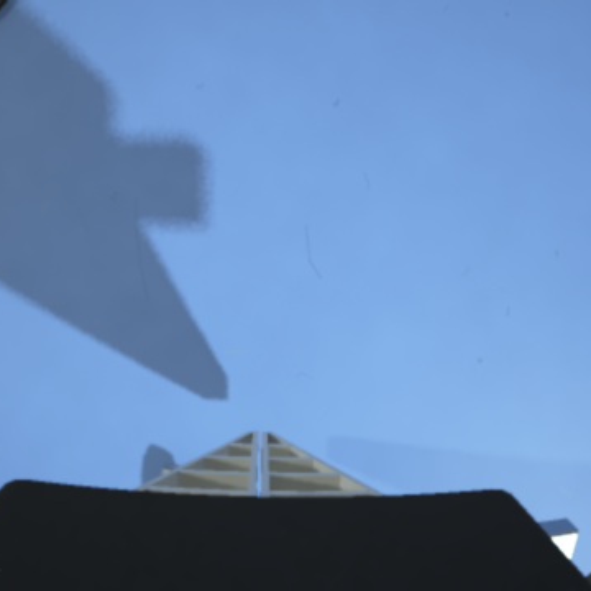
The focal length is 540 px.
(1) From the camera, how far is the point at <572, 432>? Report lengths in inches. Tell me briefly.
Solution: I'd estimate 6.6 in.
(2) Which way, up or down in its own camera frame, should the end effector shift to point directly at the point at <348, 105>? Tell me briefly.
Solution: Up, in its own frame.
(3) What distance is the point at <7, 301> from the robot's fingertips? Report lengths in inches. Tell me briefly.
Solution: Around 3.8 in to the point at <7, 301>.
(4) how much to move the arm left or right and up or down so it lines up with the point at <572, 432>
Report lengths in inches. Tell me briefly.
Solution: The offset is 4.4 in to the right and 0.3 in down.
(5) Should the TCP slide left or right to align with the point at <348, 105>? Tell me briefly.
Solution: Right for the point at <348, 105>.
